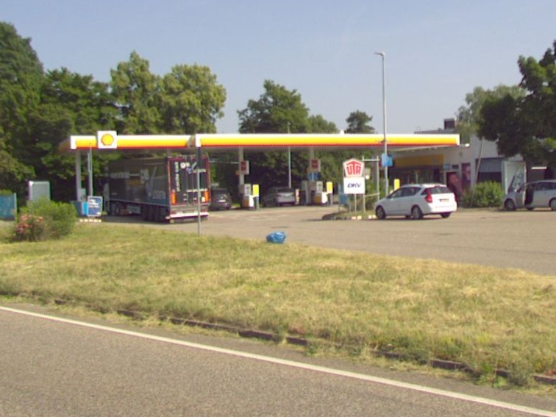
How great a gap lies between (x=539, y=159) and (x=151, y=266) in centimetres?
3039

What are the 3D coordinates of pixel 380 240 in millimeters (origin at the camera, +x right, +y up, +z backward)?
(2935, -892, -20658)

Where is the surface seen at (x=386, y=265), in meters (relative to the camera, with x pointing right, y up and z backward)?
(1.72, -0.87, -11.45)

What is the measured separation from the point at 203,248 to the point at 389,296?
7.28m

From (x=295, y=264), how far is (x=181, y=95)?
65248 mm

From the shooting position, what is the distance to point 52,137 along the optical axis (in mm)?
72954

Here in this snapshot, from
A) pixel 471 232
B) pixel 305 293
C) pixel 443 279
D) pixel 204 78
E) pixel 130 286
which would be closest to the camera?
pixel 305 293

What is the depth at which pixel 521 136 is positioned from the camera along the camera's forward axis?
3877cm

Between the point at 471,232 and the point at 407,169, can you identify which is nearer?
the point at 471,232

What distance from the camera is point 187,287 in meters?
10.0

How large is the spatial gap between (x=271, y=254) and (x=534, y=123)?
2808 centimetres

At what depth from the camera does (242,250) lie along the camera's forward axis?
14.9 m

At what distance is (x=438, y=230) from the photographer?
2363 cm

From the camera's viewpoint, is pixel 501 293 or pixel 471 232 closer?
pixel 501 293

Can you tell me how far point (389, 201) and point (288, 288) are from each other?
77.7 feet

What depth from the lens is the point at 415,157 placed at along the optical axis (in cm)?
6690

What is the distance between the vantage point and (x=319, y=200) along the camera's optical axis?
59.5 meters

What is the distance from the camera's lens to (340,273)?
11.2 meters

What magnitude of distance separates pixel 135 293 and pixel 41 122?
65.8 metres

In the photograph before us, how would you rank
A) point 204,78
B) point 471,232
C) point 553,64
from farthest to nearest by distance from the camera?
point 204,78
point 553,64
point 471,232

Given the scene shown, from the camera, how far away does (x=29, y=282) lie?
484 inches

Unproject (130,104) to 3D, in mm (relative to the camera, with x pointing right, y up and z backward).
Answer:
(-15013, 10467, -76408)

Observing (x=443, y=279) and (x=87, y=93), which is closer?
(x=443, y=279)
